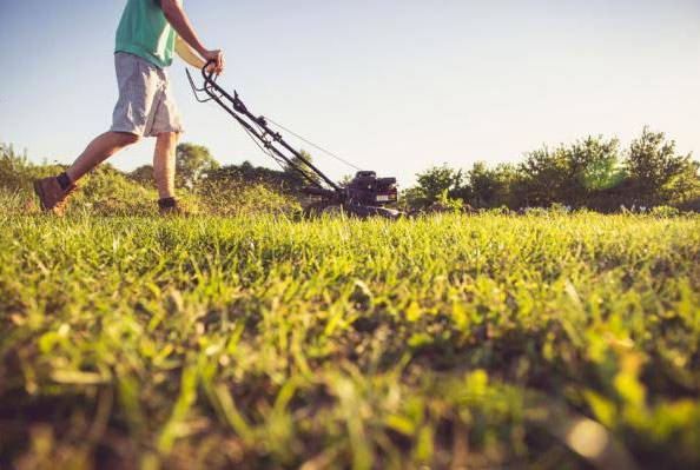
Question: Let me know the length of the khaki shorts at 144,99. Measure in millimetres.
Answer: Approximately 467 millimetres.

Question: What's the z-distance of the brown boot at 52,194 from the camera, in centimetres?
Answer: Looks like 236.2 centimetres.

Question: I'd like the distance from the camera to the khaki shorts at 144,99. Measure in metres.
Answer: About 2.418 metres.

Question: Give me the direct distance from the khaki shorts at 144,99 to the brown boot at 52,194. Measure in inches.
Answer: I'd say 26.5 inches.

